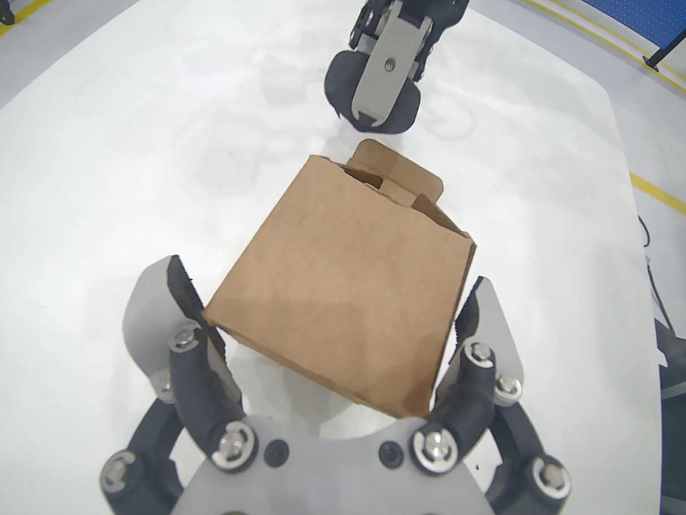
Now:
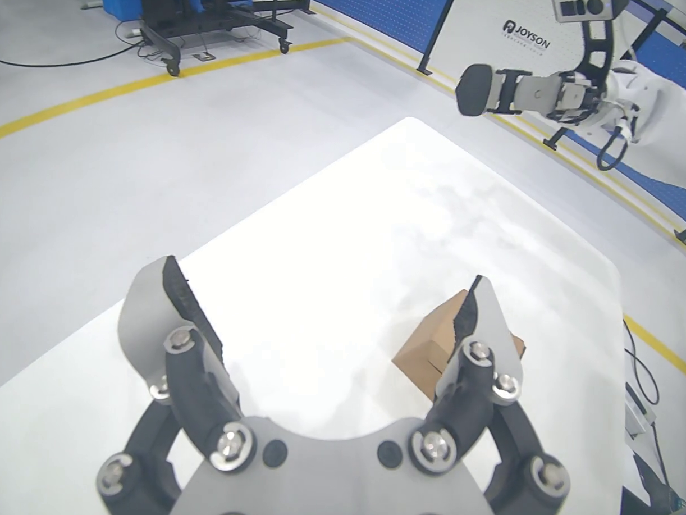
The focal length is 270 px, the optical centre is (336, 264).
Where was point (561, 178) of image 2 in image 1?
[515, 18]
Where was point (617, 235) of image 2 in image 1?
[585, 73]
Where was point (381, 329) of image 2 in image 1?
[214, 288]
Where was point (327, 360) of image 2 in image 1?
[95, 389]
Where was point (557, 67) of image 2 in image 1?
out of view
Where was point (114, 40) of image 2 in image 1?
out of view
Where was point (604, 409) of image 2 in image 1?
[622, 294]
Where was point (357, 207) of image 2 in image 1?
[158, 77]
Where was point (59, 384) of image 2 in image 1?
out of view
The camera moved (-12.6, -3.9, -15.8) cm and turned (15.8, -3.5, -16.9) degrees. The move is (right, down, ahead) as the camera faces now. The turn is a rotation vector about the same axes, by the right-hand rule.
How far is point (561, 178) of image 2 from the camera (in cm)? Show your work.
Match in image 1: (515, 18)
Lens distortion: too large to triangulate
Depth by eye ≈ 213.8 cm
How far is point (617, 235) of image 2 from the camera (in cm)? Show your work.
Match in image 1: (585, 73)
Lens distortion: too large to triangulate
Depth by eye ≈ 186.8 cm
